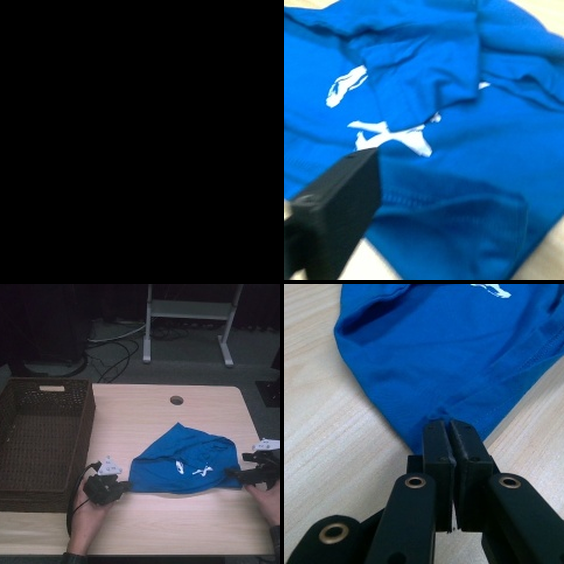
- which one closer to camera, the spot at <404, 211> or the shirt near <448, 117>?
= spot at <404, 211>
- which one closer to camera, the spot at <529, 43> or the spot at <387, 254>?
= spot at <387, 254>
- which one closer to camera, the spot at <409, 95> or the spot at <510, 164>?
= spot at <510, 164>
- In this photo, does the spot at <475, 196> lie less than 10 inches from the point the shot was taken from?
= Yep
- From this vantage point, how far off is the spot at <500, 149>, in inches? Leave out the unit.
= 5.7
- Measure the shirt near <448, 117> to the spot at <529, 43>, straight line. Measure in inches. Leave out the unit.
= 3.2
- What distance separates the spot at <404, 211> from the spot at <475, 196>, in inches? Leave out the unit.
= 1.5
